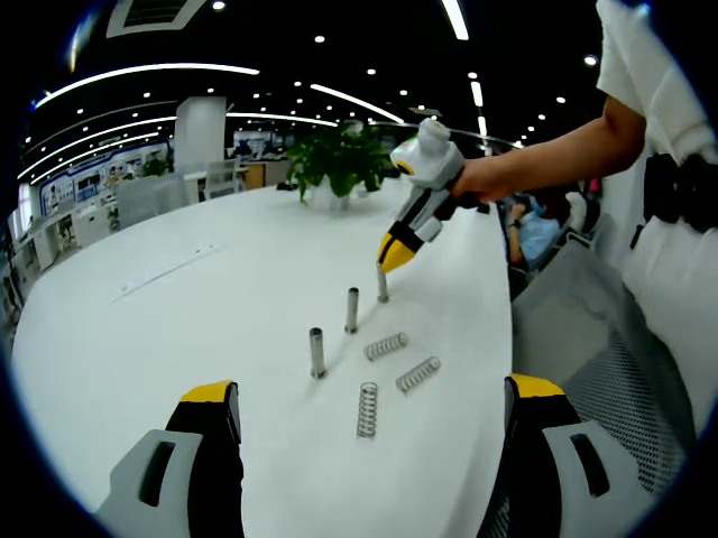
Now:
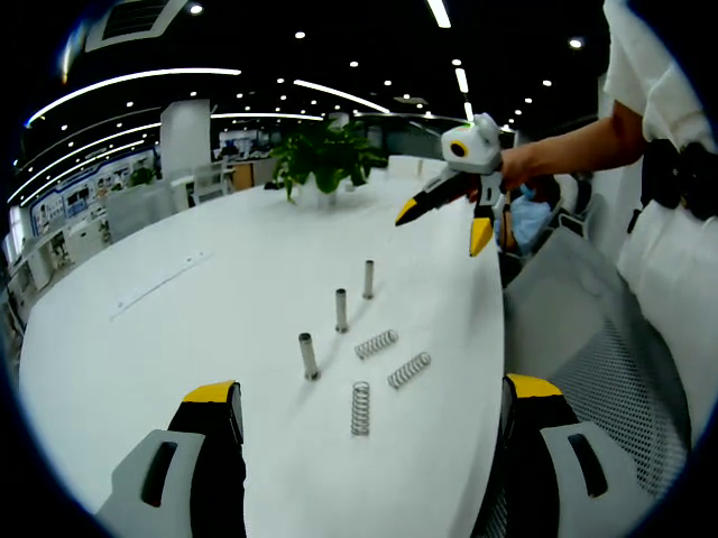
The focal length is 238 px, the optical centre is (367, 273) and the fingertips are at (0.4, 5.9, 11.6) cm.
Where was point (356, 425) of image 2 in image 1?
[362, 427]
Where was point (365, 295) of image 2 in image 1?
[380, 297]
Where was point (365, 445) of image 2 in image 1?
[370, 447]
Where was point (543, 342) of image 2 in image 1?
[550, 353]
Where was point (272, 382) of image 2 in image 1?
[276, 378]
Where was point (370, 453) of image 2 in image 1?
[375, 455]
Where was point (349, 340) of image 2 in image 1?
[358, 340]
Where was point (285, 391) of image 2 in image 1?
[290, 388]
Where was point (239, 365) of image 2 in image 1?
[243, 360]
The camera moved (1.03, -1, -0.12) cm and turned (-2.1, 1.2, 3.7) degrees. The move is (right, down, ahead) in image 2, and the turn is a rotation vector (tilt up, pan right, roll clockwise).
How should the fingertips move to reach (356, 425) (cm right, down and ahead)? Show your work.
In image 1: (362, 427)
Lens distortion: too large to triangulate
Depth by eye ≈ 18.4 cm
Right of the camera ≈ -1.0 cm
Down from the camera ≈ 13.9 cm
From the fingertips = (right, down, depth) − fingertips = (-1.0, 13.9, 18.4) − (0.4, 5.9, 11.6) = (-1.4, 8.0, 6.8) cm
Between the fingers? no
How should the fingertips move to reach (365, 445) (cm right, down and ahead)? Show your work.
In image 1: (370, 447)
Lens distortion: too large to triangulate
Depth by eye ≈ 16.7 cm
Right of the camera ≈ -0.2 cm
Down from the camera ≈ 15.0 cm
From the fingertips = (right, down, depth) − fingertips = (-0.2, 15.0, 16.7) − (0.4, 5.9, 11.6) = (-0.6, 9.1, 5.1) cm
Between the fingers? no
